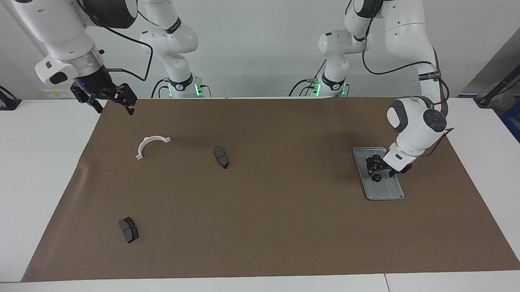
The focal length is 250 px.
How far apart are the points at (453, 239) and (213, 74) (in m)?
1.696
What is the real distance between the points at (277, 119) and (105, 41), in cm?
130.2
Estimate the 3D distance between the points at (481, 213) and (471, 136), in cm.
39.1
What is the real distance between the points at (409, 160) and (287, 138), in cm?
48.0
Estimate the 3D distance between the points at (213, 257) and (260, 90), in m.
1.484
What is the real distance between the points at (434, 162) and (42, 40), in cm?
131.0
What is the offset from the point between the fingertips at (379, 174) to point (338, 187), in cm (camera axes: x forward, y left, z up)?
-1.4, 16.6, -4.9
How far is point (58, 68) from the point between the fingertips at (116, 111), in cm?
20.9
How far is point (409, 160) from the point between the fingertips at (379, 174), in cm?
21.0
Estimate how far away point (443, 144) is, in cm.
110.0
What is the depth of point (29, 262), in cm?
79.4
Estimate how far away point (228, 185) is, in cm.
96.2
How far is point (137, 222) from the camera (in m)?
0.871
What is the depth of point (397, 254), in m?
0.826
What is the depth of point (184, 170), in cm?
99.7
